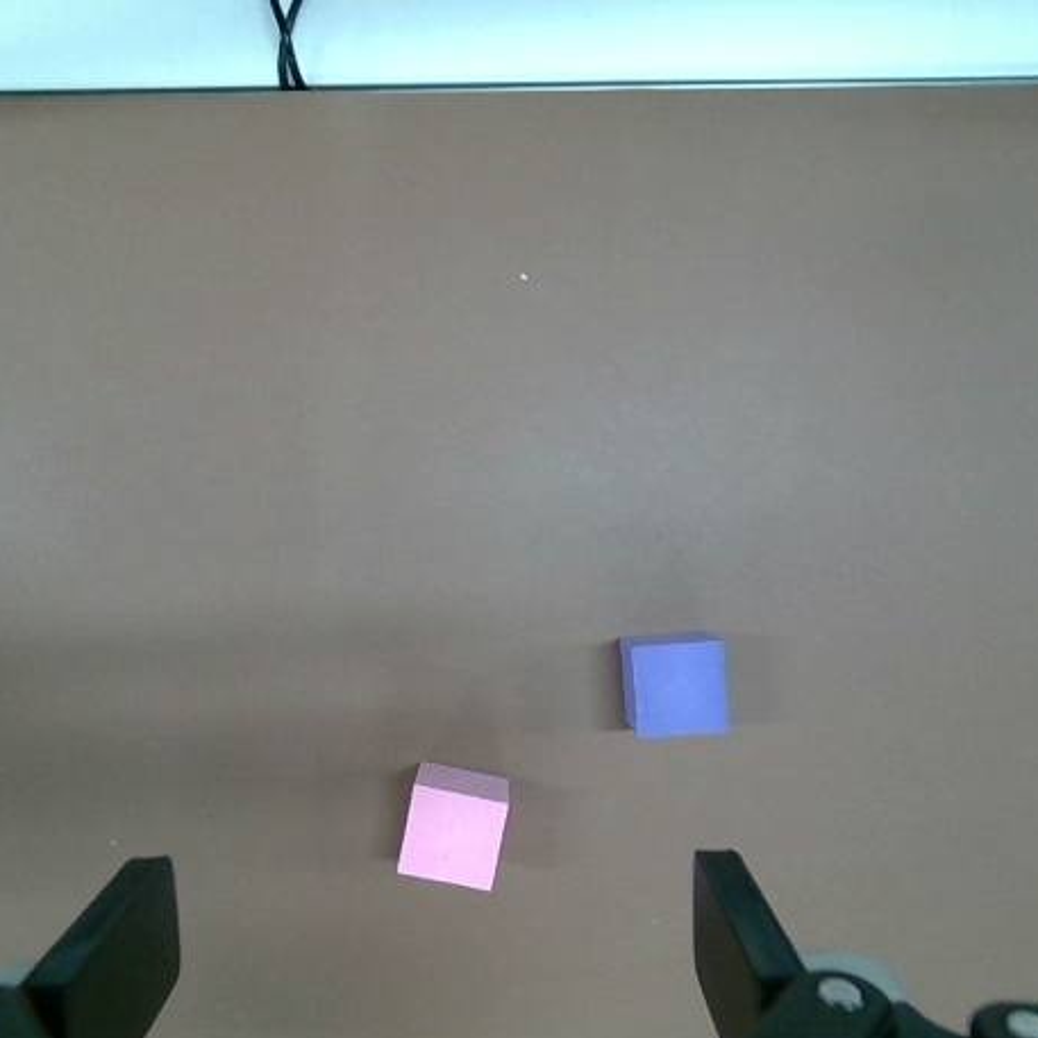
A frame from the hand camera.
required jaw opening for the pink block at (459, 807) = 2.4 inches
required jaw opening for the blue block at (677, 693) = 2.6 inches
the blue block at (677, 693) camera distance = 22.2 inches
